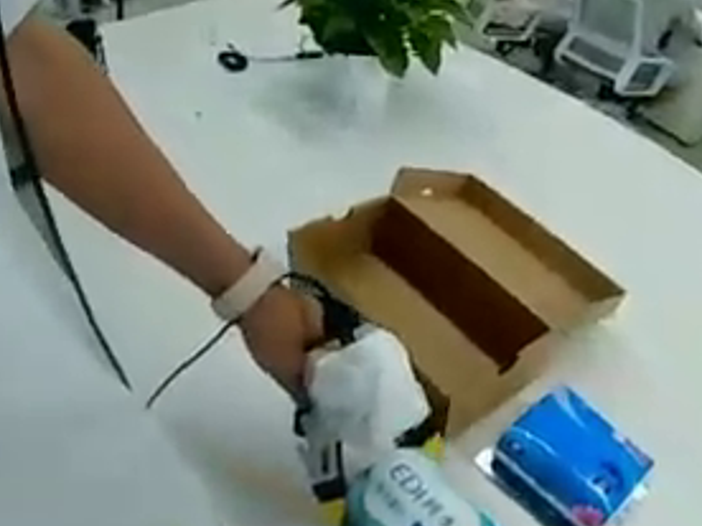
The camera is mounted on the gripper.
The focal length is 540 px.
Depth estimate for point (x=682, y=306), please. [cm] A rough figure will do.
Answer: About 71 centimeters from the camera.
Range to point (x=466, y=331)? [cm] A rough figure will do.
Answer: 64 centimeters, roughly.
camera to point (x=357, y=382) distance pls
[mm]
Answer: It's roughly 369 millimeters from the lens.
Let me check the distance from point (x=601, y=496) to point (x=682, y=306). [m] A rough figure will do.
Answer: Around 0.43 meters.
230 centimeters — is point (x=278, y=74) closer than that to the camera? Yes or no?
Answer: yes
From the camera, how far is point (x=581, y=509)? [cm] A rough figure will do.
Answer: Looks like 42 centimeters.
